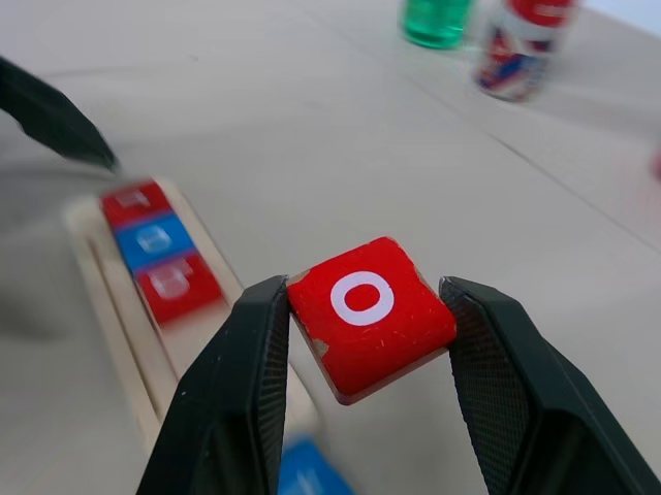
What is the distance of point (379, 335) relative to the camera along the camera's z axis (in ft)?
0.280

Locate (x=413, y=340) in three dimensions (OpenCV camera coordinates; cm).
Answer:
(1.8, 1.9, 8.4)

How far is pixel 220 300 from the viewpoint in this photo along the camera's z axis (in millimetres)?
188

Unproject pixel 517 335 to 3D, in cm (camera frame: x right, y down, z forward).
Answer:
(3.3, 1.5, 7.0)

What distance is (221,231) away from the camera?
8.64 inches

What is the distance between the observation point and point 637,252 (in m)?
0.230

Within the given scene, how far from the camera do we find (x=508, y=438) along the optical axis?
0.217 ft

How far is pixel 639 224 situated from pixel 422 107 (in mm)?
168

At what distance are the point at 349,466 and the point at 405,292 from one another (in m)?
0.074

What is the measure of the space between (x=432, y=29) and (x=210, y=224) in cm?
31.4

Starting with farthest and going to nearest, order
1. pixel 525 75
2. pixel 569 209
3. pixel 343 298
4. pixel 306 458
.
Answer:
1. pixel 525 75
2. pixel 569 209
3. pixel 306 458
4. pixel 343 298

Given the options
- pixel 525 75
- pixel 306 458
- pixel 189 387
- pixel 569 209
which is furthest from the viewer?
pixel 525 75

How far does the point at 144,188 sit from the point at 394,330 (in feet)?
0.632

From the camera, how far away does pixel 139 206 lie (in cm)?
21.9

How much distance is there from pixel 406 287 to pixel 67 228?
0.655 feet

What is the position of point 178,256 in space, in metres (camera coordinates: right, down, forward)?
(-0.071, 0.004, 0.197)

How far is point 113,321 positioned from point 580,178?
29.5 centimetres

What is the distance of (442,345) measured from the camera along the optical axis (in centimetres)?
8.7

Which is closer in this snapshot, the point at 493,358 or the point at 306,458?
the point at 493,358

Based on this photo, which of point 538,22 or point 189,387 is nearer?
point 189,387

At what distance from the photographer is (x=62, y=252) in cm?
20.6

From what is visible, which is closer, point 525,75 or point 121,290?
point 121,290

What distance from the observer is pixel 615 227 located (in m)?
0.242
